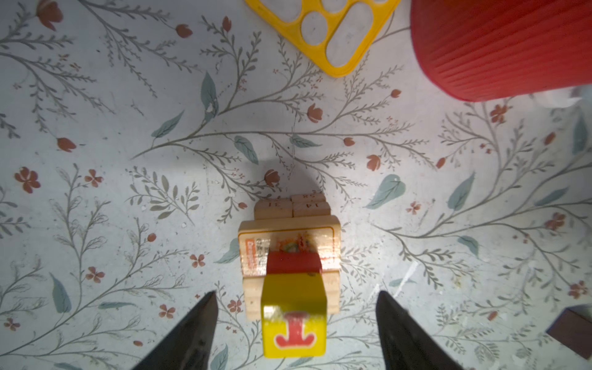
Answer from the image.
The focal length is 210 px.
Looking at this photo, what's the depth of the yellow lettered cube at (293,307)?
0.091 meters
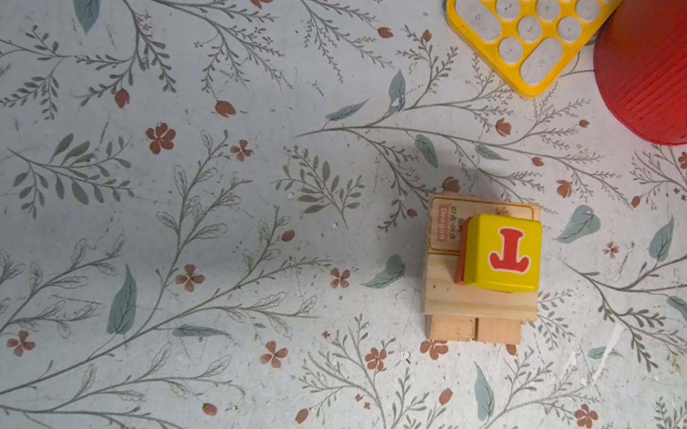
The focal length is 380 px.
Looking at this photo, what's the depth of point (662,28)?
0.193 meters
